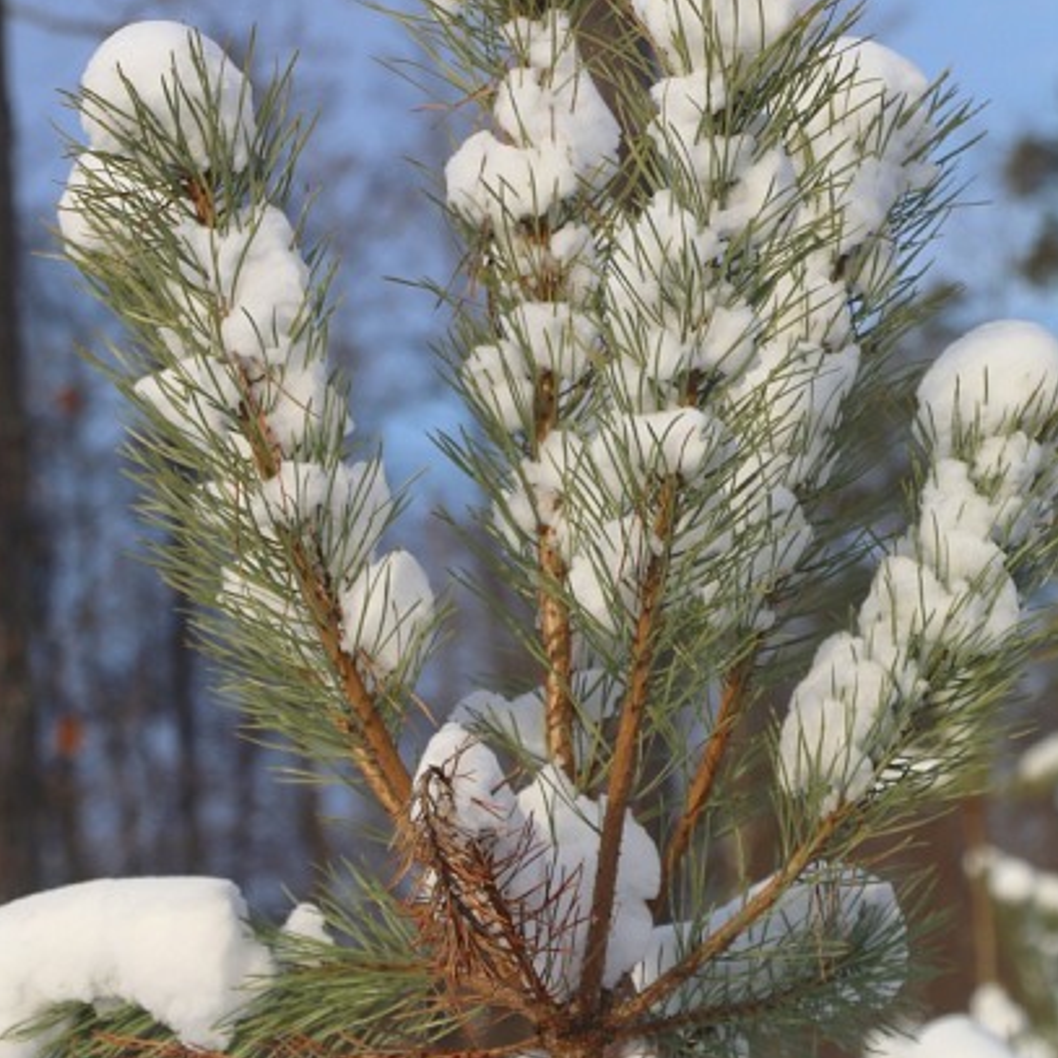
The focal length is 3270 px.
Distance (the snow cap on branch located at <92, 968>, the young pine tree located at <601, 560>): 26cm.
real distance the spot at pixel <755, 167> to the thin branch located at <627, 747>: 23cm.
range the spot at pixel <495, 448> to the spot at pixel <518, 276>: 7cm.
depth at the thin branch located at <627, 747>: 126cm.
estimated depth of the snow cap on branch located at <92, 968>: 129cm.
